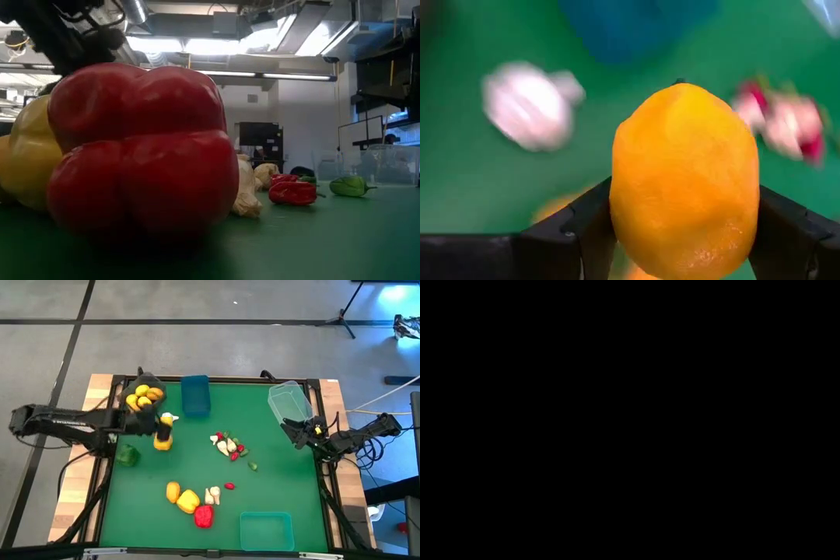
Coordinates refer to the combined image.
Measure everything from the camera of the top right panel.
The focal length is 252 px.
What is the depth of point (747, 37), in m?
0.365
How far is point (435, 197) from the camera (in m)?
0.175
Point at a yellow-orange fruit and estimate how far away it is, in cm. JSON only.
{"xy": [684, 183], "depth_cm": 6.9}
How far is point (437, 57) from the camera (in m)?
0.197
